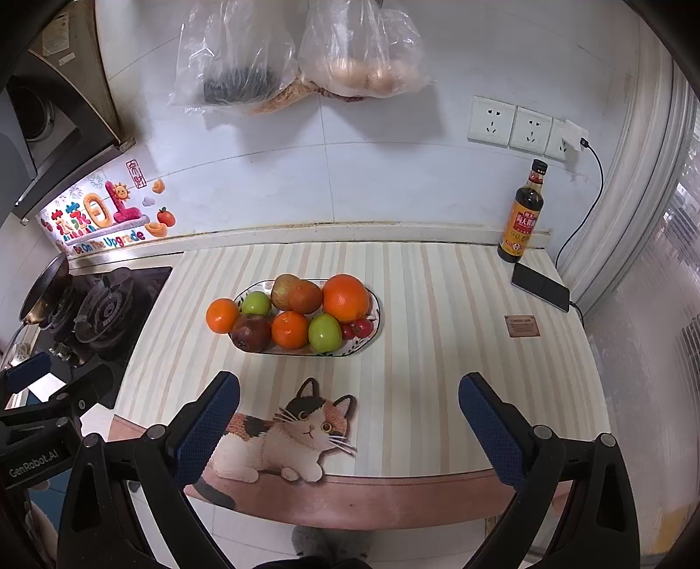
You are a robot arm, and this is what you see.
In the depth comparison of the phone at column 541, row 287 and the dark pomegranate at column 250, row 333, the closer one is the dark pomegranate.
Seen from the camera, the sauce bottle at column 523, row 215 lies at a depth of 45 cm.
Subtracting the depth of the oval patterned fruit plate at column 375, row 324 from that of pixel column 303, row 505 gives -15 cm.
